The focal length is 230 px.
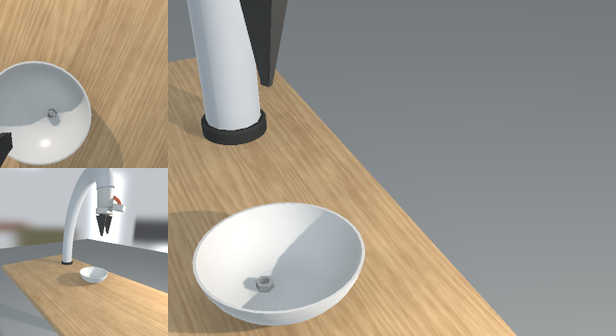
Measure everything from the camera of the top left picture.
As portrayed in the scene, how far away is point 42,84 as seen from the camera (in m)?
0.406

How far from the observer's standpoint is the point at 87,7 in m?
0.370

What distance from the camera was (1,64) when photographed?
411 millimetres

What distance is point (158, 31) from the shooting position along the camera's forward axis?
364 mm
